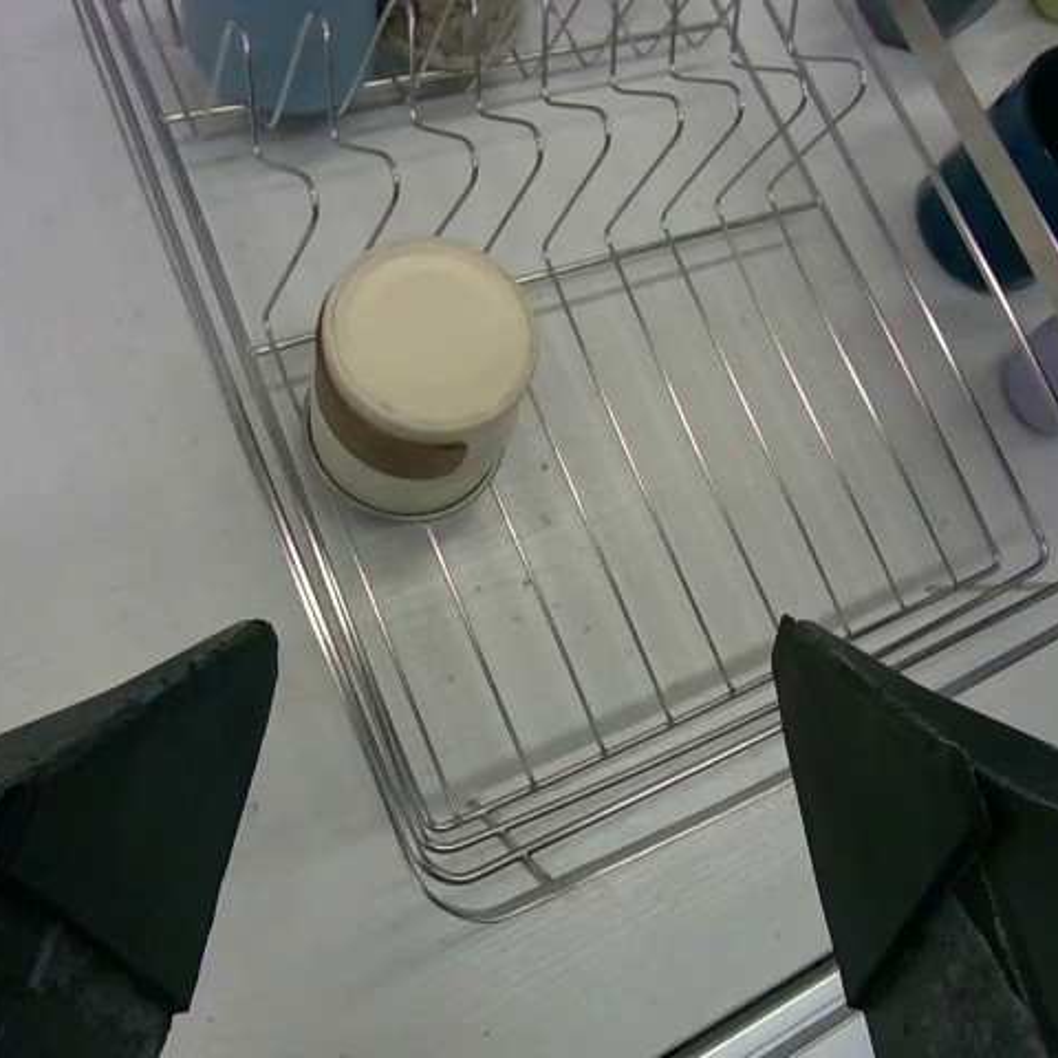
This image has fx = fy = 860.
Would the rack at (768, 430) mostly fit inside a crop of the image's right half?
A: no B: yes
B
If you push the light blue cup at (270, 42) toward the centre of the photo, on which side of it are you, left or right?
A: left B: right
A
